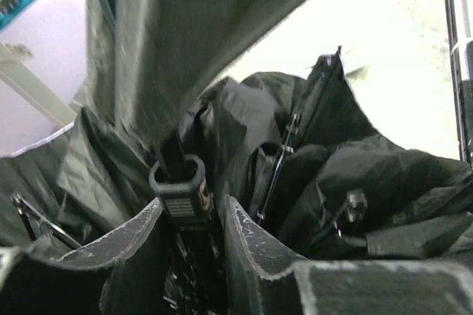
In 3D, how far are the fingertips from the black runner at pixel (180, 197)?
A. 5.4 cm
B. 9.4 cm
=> A
